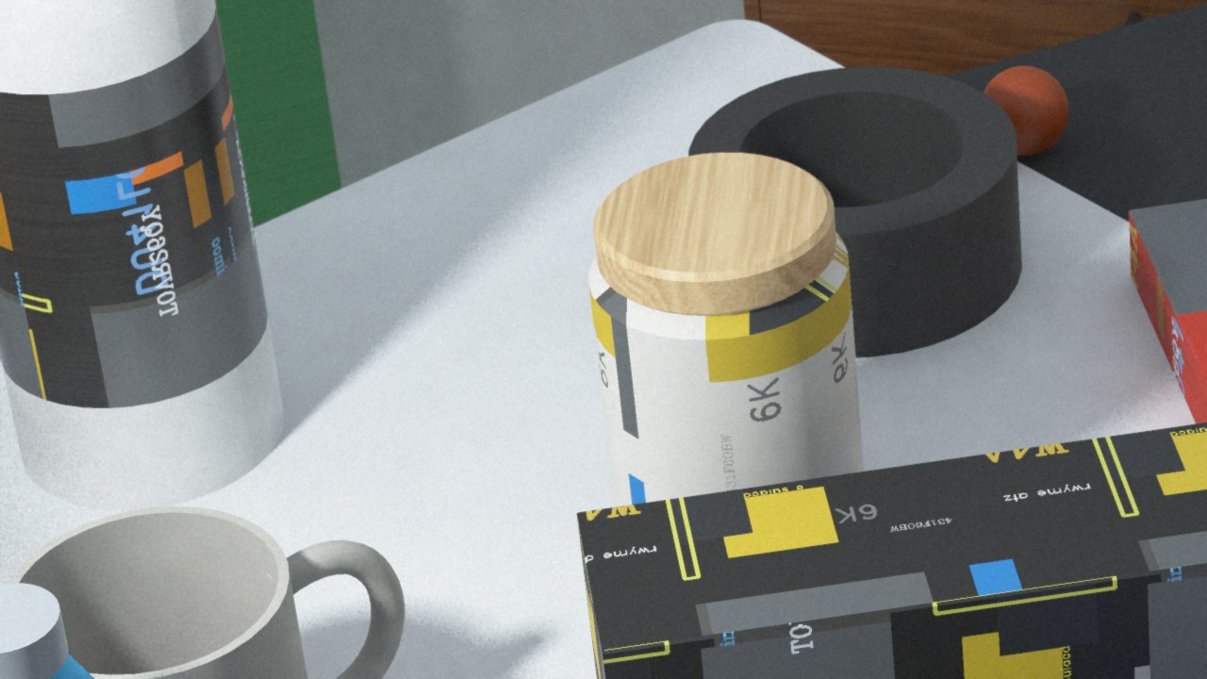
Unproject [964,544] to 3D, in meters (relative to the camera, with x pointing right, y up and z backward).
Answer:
(0.101, -0.057, -1.140)

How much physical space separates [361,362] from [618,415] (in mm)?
177

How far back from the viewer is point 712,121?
1397mm

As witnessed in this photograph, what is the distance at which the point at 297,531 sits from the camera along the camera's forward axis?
130.1cm

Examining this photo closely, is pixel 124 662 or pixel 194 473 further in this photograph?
pixel 194 473

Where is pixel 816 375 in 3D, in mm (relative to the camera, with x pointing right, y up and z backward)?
(63, -11, -1208)

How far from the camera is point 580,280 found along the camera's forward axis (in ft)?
4.627

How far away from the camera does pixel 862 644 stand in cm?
112.3

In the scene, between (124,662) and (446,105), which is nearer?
(124,662)

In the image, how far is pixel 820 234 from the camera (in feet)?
3.923

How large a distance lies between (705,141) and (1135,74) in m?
0.195

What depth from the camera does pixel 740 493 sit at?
117.1 cm

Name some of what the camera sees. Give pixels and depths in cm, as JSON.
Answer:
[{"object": "jar", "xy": [723, 329], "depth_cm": 118.9}]

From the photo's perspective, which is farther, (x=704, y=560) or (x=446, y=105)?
(x=446, y=105)

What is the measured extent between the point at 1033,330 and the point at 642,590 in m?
0.267

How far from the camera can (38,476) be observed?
1333 mm

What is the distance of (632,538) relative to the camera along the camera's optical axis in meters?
1.158

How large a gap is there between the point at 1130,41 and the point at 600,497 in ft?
1.088
